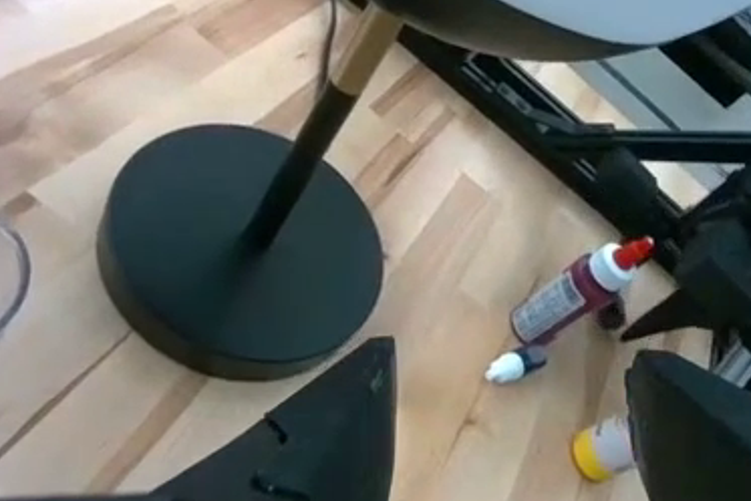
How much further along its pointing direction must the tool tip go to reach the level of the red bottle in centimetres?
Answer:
28.5
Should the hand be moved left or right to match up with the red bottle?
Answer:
right
